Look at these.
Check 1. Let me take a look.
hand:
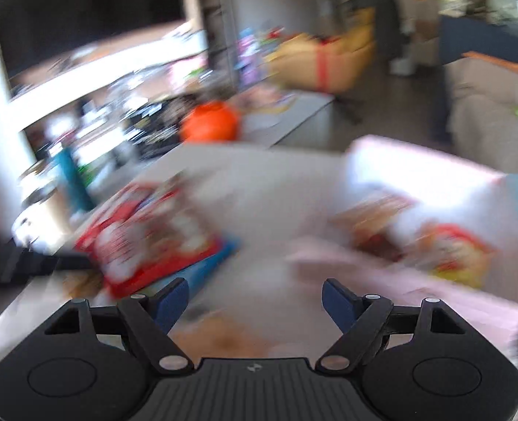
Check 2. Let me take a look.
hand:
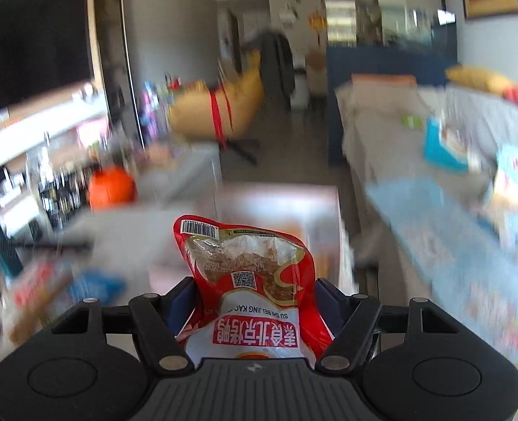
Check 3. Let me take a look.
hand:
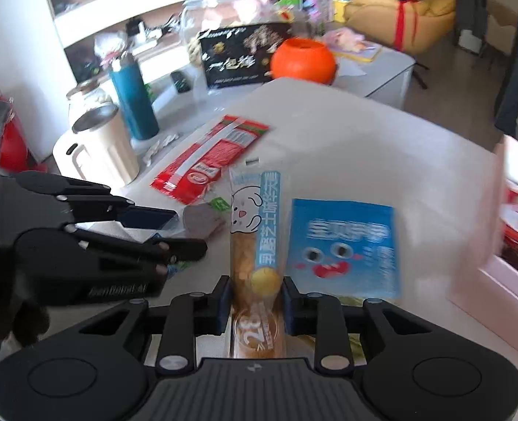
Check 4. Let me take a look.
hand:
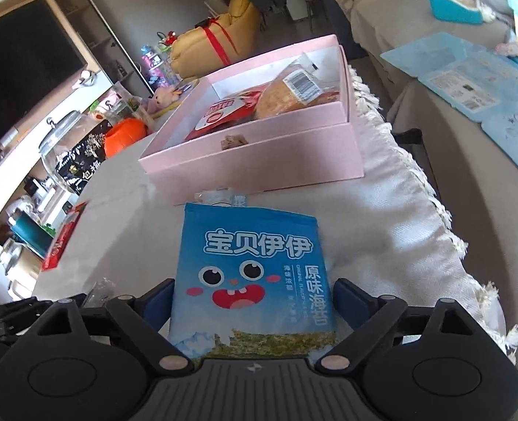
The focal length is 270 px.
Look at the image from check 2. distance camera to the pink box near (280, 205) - 41 cm
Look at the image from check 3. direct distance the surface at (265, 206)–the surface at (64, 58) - 165 cm
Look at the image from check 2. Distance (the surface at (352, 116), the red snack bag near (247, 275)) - 159 cm
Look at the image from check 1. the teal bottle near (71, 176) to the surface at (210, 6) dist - 247 cm
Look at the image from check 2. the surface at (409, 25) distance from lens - 142 cm
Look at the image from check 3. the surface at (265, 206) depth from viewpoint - 14 cm
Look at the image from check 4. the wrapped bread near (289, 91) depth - 23 cm
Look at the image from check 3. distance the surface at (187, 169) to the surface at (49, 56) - 151 cm
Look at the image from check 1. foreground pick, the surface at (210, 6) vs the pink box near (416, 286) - the pink box near (416, 286)
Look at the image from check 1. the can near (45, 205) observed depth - 41 cm
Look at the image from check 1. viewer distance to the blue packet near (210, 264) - 26 cm
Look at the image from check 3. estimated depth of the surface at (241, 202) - 14 cm
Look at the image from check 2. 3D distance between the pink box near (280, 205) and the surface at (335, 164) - 168 cm
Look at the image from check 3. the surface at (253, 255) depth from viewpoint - 13 cm
